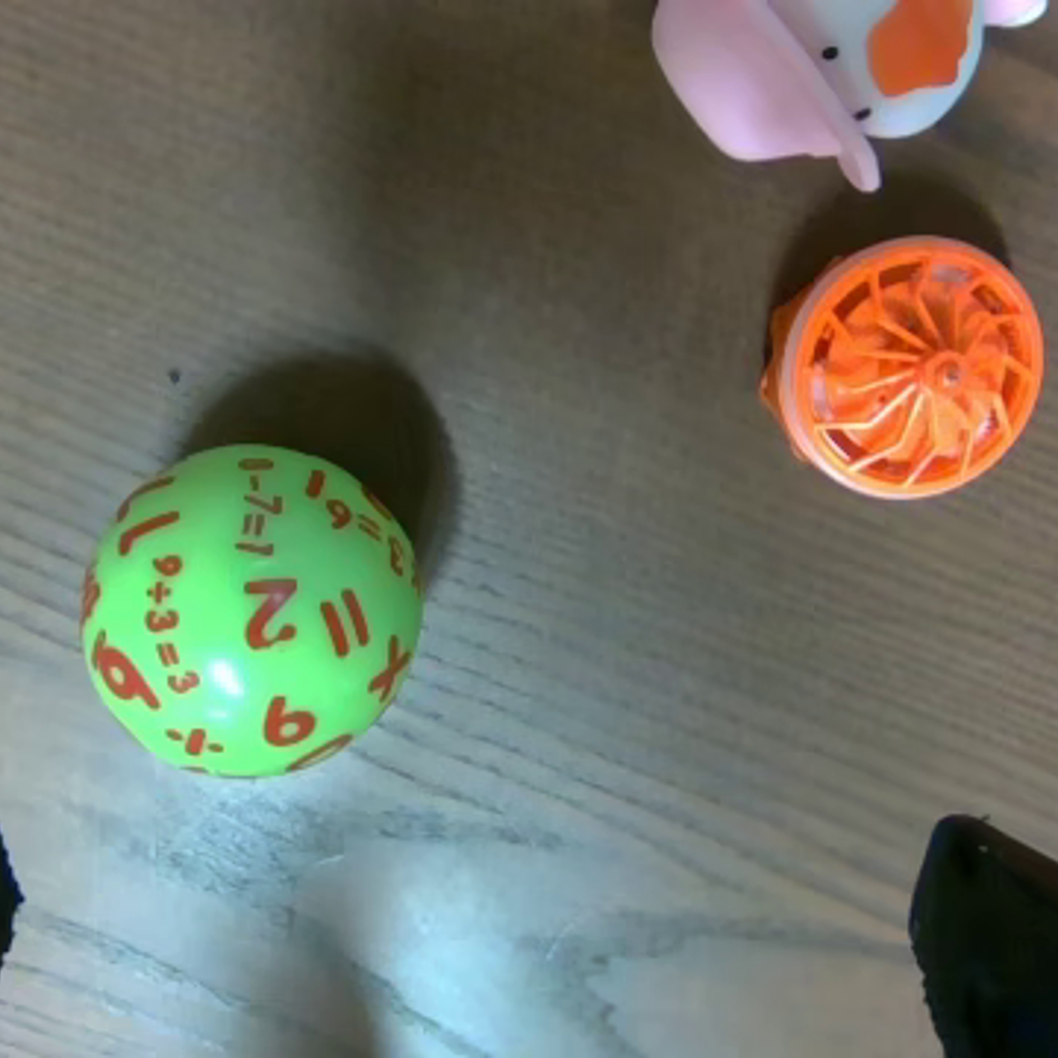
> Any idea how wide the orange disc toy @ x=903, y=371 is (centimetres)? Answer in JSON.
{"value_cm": 5.1}
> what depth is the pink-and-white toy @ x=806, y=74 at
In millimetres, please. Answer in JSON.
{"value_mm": 161}
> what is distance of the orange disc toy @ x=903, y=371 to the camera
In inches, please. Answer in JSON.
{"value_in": 7.3}
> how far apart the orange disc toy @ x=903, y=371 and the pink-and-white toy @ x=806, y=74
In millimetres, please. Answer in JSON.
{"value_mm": 60}
